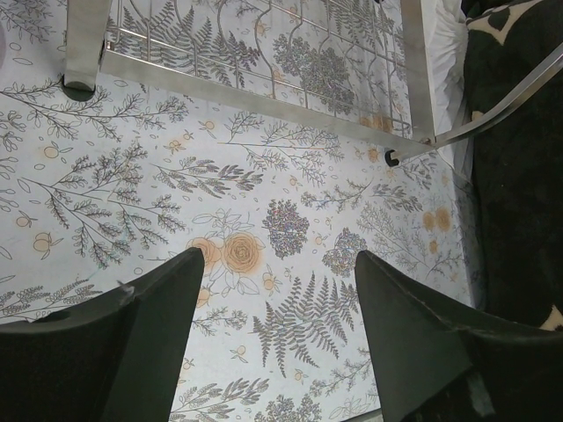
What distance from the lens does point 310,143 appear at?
1.317 feet

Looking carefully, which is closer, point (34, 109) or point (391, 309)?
point (391, 309)

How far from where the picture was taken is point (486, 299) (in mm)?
573

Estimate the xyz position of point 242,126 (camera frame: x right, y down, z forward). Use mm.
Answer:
(-42, -92, 351)

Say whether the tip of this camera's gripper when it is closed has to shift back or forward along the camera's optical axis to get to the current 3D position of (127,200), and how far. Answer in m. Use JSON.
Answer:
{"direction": "forward", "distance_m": 0.129}

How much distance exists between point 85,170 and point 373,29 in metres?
0.447

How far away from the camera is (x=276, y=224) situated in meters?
0.358

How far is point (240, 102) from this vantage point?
338mm

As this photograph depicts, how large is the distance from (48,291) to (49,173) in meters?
0.086

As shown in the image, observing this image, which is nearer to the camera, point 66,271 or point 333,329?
point 66,271

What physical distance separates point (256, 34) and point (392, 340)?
37.2cm

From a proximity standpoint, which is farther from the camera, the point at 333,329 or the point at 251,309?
the point at 333,329

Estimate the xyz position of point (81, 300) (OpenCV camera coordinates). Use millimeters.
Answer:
(-150, 63, 251)

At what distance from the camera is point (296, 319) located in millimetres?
356

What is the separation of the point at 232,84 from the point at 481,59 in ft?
1.458

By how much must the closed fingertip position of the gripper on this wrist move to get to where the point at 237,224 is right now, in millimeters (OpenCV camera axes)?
(-41, -10, 183)

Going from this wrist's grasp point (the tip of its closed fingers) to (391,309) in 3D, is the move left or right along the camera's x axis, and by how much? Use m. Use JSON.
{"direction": "right", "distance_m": 0.036}

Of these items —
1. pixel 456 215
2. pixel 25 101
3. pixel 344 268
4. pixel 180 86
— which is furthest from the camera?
pixel 456 215

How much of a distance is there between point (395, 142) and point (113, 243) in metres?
0.329

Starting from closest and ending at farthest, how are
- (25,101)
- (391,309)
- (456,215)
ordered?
1. (391,309)
2. (25,101)
3. (456,215)

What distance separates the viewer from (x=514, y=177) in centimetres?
49.6

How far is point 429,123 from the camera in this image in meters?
0.423

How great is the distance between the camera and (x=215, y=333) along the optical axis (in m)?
0.305

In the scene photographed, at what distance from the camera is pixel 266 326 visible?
1.099 feet

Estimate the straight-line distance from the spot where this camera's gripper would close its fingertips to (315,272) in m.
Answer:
0.236

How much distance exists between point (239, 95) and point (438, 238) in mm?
375

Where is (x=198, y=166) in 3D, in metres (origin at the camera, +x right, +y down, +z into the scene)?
(-0.079, -0.046, 0.318)
